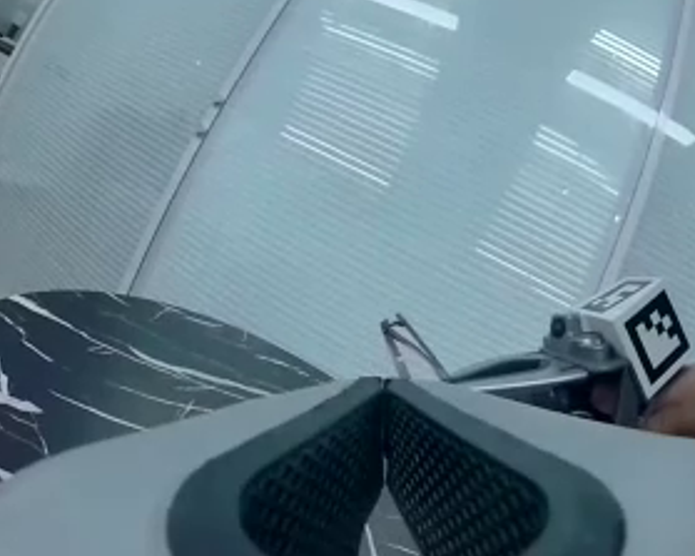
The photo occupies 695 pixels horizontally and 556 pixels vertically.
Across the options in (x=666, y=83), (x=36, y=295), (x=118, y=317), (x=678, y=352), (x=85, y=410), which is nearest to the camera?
(x=678, y=352)

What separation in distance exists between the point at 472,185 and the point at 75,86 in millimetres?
1326

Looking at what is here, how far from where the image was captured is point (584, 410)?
0.802 ft

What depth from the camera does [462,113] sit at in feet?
2.732

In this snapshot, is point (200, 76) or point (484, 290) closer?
point (484, 290)

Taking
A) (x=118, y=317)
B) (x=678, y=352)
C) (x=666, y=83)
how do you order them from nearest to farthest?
1. (x=678, y=352)
2. (x=118, y=317)
3. (x=666, y=83)

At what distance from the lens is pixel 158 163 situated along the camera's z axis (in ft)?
3.212

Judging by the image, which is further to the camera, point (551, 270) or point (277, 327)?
point (277, 327)

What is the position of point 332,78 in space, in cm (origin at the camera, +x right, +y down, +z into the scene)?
(-4.6, -51.4, 88.4)

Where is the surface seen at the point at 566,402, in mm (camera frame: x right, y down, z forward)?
(150, 93, 241)

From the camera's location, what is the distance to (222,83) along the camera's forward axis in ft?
3.071

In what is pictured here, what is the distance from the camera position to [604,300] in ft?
0.898

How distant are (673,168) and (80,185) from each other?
5.612 ft

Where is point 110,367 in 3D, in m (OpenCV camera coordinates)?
(-0.335, 0.138, 0.504)

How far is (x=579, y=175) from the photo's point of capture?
791 mm

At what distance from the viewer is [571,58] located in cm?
77.3

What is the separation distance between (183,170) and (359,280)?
1.852 ft

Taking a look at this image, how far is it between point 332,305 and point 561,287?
545 millimetres

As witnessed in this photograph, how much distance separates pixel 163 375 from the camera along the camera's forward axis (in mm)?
562

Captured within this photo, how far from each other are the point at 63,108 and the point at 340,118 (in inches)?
39.17

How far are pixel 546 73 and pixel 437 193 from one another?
0.440 meters

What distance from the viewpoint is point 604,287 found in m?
0.790

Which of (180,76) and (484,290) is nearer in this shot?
(484,290)
